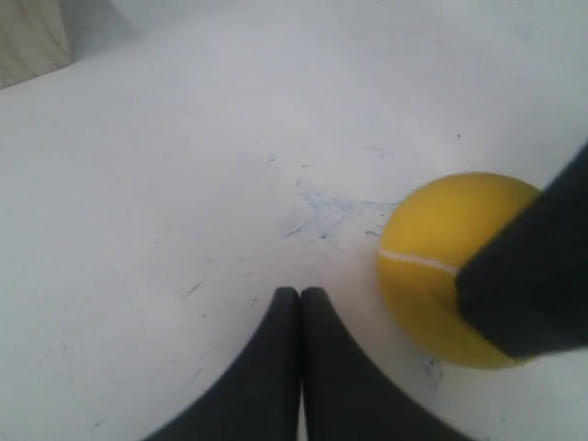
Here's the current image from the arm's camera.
Q: depth from camera for the spot at (120, 59)
Measure in centimeters. Just the number.
A: 18.4
Q: depth from camera for the spot at (288, 167)
Measure in centimeters. Just the number.
A: 17.4
Q: depth from camera for the spot at (356, 357)
Measure in centimeters. Just the number.
A: 8.2
Q: depth from camera for the spot at (155, 233)
Measure in centimeters. Just the number.
A: 14.7
Q: depth from camera for the spot at (412, 356)
Measure in centimeters. Just the number.
A: 14.5
Q: depth from camera for the spot at (549, 144)
Measure in centimeters. Just the number.
A: 21.8
Q: Could you check if the spot at (66, 286) is closer to the camera than 6 cm?
A: no
Q: In three-dimensional space, how far apart are the spot at (549, 144) and the spot at (288, 167) (centimeters)? Just the number.
A: 13.3
